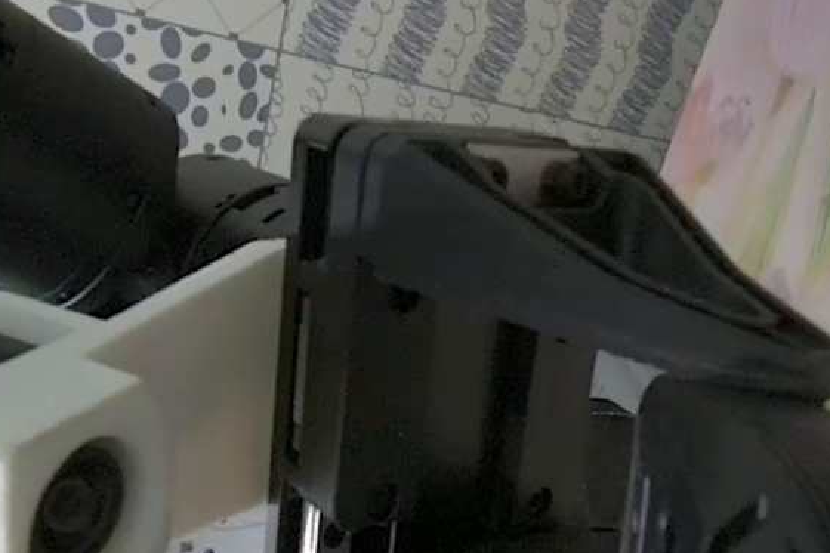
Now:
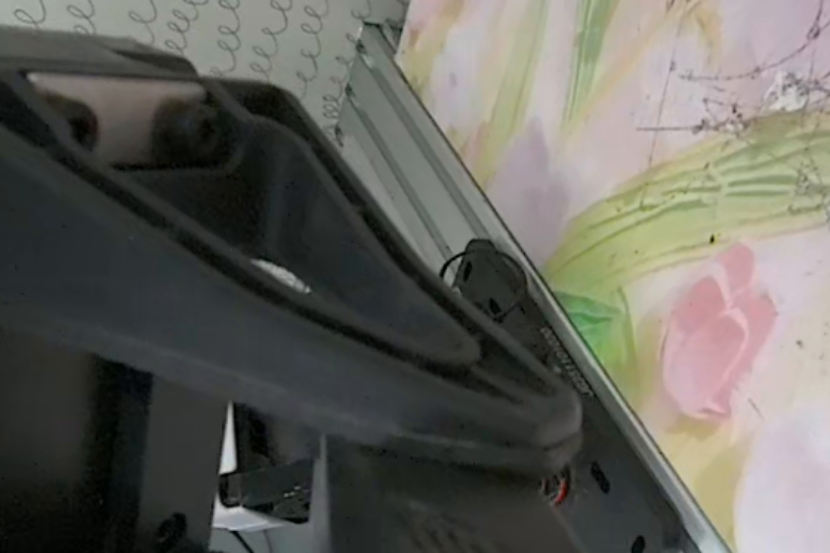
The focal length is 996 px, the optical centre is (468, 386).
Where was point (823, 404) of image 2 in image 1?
out of view
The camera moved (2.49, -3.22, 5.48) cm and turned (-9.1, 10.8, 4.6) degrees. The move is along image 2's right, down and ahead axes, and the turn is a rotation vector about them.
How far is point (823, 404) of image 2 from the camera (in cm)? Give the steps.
Match in image 1: out of view, so can't triangulate
Depth ≈ 33.8 cm
